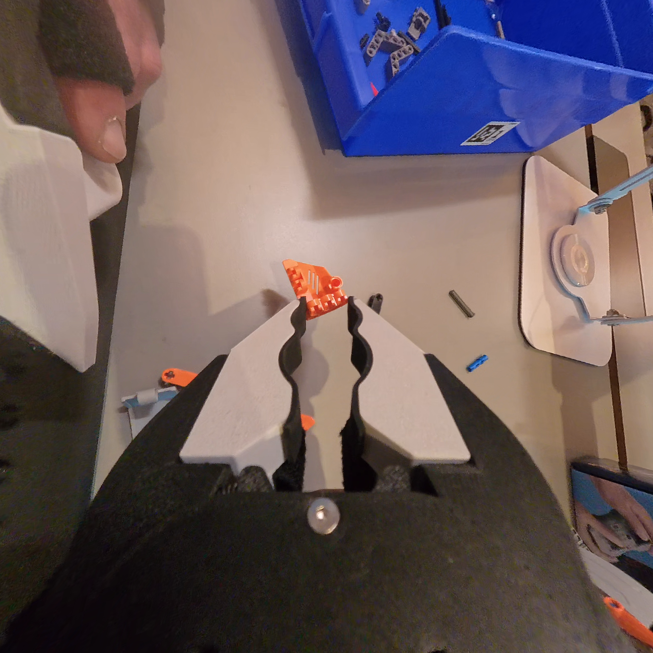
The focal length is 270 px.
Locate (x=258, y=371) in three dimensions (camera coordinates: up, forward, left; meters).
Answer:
(-0.014, 0.086, 0.021)

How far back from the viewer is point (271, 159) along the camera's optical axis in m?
0.193

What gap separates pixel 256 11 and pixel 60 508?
12.79 inches

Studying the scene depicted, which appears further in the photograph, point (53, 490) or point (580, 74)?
point (580, 74)

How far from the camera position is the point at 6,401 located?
113 mm

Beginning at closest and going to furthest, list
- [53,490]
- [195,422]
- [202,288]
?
[195,422] < [53,490] < [202,288]

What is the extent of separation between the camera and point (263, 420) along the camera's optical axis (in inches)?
2.79

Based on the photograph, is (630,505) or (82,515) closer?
(82,515)

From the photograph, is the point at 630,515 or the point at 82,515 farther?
the point at 630,515

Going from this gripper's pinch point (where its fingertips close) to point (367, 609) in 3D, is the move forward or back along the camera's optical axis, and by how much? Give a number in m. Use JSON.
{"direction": "back", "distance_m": 0.113}

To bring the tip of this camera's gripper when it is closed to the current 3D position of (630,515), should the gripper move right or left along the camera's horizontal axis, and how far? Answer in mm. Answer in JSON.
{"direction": "right", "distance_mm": 266}

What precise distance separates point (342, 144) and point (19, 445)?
25.2cm

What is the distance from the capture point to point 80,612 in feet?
0.129

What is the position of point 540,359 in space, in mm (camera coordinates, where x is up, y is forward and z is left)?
(-35, 285, -223)

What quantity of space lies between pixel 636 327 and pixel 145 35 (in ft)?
1.878

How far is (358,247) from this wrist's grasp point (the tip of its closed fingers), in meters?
0.081

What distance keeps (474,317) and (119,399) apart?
0.902 ft

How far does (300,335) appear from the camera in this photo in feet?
0.406

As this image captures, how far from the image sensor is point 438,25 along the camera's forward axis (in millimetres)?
273

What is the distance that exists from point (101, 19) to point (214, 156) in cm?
11.3

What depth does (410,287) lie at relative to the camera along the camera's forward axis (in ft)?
0.753

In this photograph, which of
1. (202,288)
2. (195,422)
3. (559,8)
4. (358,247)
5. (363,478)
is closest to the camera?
(195,422)

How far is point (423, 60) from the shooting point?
133 millimetres

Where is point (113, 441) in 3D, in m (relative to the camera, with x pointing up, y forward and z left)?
(-0.060, 0.142, 0.110)

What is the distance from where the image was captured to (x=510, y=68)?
15.7cm

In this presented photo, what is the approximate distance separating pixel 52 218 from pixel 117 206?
103 mm

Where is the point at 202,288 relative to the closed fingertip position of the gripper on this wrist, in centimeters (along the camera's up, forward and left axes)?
(0.8, 1.4, 7.6)
